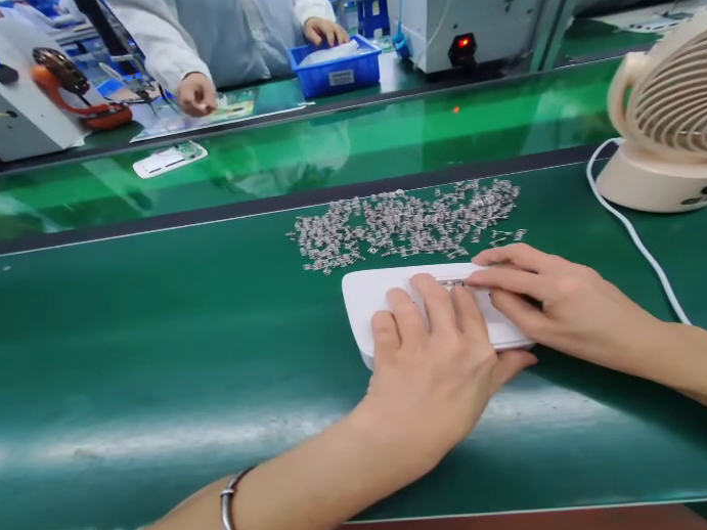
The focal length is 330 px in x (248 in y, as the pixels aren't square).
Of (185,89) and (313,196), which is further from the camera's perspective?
(185,89)

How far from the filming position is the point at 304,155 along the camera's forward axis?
39.48 inches

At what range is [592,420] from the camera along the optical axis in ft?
0.68

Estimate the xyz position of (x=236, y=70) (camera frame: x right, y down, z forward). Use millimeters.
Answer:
(-291, -642, 778)

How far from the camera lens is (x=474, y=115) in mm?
691

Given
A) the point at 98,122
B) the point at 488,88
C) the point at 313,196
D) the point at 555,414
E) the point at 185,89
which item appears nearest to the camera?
the point at 555,414

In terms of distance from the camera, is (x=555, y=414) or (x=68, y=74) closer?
(x=555, y=414)

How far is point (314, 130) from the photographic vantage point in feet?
3.04

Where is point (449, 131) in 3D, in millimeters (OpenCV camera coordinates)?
(211, -396, 731)

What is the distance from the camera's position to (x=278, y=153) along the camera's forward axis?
0.91 m

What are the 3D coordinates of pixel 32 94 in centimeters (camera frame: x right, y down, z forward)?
(-64.1, -45.2, 60.4)

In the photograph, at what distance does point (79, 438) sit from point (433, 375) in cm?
26.9

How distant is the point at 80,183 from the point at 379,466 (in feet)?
3.05

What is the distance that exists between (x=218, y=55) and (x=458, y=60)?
548mm

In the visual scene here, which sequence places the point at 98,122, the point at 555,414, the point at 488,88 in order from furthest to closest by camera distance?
the point at 98,122 > the point at 488,88 > the point at 555,414

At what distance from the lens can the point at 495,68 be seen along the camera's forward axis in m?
0.61

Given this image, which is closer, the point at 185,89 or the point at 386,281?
the point at 386,281

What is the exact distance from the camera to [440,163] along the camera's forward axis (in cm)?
78.9

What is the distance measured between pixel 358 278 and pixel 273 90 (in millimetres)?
889

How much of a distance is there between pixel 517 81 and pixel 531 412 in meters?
0.70

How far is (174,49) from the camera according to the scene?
0.55 meters

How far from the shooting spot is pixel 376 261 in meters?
0.32

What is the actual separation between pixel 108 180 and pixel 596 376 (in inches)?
38.79
